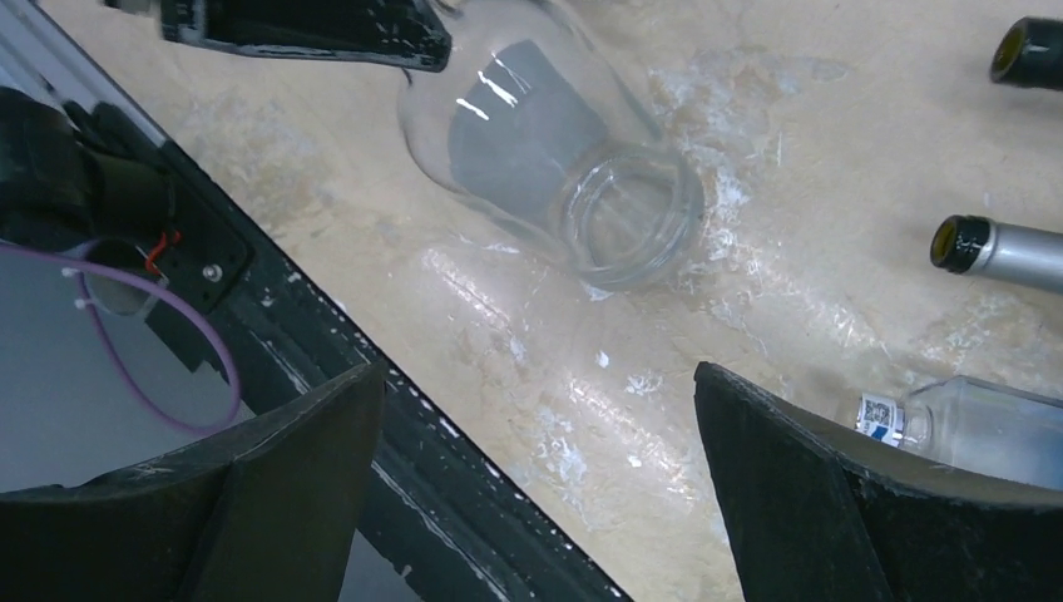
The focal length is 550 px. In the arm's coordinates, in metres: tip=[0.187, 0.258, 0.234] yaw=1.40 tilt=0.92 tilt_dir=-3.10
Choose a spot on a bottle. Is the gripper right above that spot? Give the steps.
Bottle: at (983, 427)
Spot straight below the gripper: (628, 374)
Gap right in the image ~ 0.169 m
Gap up in the image ~ -0.020 m
Image right, in the arm's axes = (cos(yaw), sin(yaw)) = (cos(1.40), sin(1.40)) = (0.170, 0.985)
Image up, in the arm's axes = (-sin(yaw), cos(yaw)) = (-0.985, 0.170)
Move = gap right * image right + gap up * image up = 0.169 * (0.170, 0.985) + (-0.020) * (-0.985, 0.170) = (0.048, 0.163) m
Goal = tip + move = (0.187, 0.258) + (0.048, 0.163) = (0.235, 0.421) m
Distance to move = sqrt(0.048**2 + 0.163**2) = 0.170 m
Lined up (within 0.02 m)? 0.170 >= 0.02, so no
